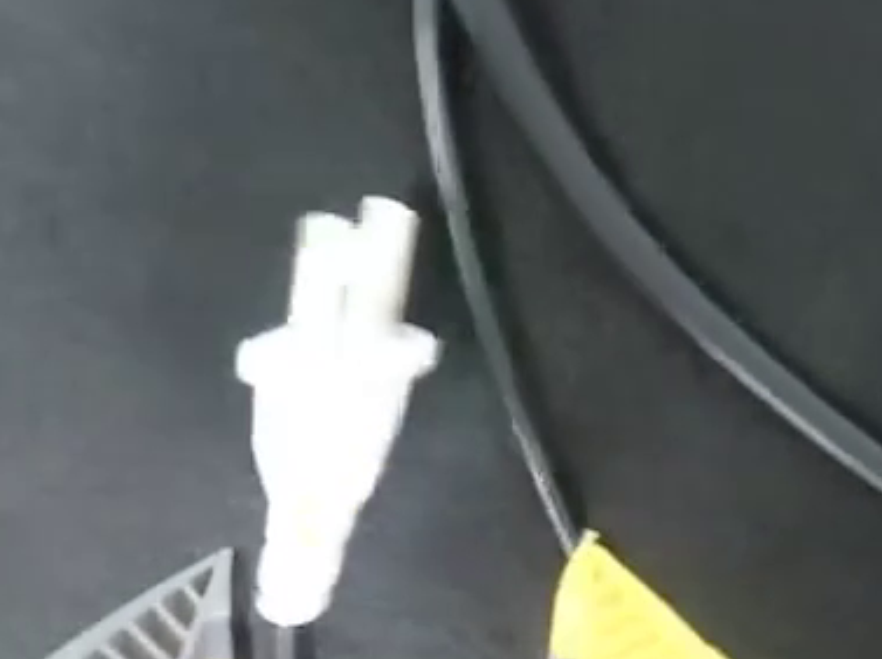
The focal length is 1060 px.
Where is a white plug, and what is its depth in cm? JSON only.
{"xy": [333, 375], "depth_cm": 12.5}
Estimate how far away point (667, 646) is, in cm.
11.0
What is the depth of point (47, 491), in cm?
14.6
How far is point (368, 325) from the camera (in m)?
0.12
